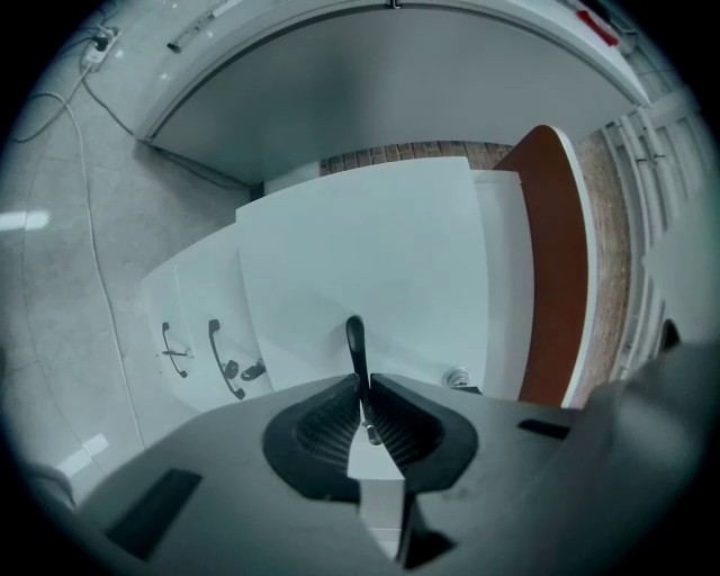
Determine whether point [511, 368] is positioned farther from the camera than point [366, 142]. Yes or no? no
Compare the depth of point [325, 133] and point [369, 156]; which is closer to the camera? point [325, 133]
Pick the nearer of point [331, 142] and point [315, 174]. Point [331, 142] is the nearer one.
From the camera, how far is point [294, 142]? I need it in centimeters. Roughly 44.2 centimetres from the viewpoint.
